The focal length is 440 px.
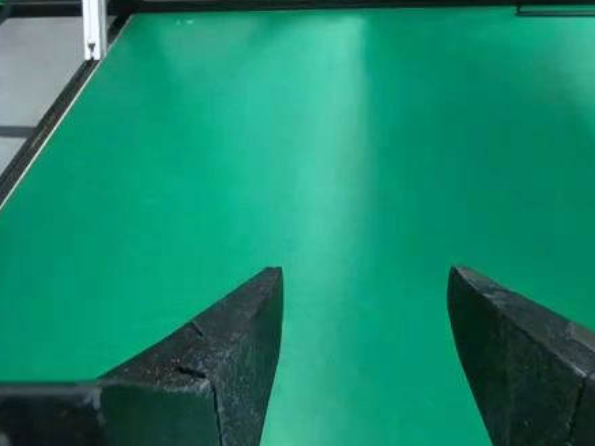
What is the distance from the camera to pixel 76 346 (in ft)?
1.07

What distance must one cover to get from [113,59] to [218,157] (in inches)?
10.15

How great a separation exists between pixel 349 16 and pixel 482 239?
1.279 ft

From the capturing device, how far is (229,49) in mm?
565

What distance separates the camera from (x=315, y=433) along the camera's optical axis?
270 millimetres

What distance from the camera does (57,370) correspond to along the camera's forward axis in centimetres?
31.7

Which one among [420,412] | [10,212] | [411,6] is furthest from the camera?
[411,6]

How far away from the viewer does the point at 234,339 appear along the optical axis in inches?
2.73

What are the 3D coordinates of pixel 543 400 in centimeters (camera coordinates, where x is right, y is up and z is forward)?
(3.9, -2.8, 6.6)

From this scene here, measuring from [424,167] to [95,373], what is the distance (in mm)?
307

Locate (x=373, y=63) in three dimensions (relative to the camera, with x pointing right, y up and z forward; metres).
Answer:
(0.090, 0.188, 0.511)

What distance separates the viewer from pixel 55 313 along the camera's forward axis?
34.8 centimetres

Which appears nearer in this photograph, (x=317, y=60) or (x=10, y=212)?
(x=10, y=212)

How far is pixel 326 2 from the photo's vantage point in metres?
0.60

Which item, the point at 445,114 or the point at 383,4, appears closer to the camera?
the point at 445,114

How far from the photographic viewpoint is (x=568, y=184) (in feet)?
1.19

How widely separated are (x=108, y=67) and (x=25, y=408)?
2.011 ft

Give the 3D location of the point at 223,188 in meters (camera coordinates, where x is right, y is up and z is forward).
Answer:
(-0.066, 0.032, 0.409)

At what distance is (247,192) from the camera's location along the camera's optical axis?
1.324ft

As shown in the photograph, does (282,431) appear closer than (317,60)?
Yes

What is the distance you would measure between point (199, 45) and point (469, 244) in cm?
43.3

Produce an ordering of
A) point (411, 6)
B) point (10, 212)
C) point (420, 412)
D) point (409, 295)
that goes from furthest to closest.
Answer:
point (411, 6) > point (10, 212) > point (409, 295) > point (420, 412)

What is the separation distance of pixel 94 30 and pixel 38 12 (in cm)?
16.5
